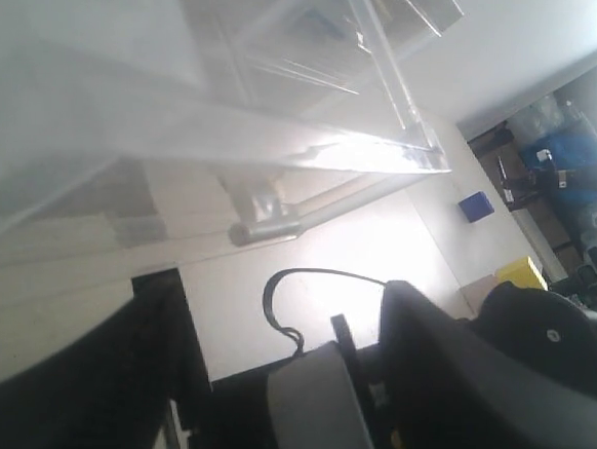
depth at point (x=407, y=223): 85 cm
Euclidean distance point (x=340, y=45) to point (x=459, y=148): 162 cm
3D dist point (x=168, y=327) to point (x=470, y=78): 162 cm
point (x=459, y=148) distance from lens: 182 cm
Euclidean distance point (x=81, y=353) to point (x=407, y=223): 80 cm
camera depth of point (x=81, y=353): 8 cm
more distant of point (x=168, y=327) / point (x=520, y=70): point (x=520, y=70)
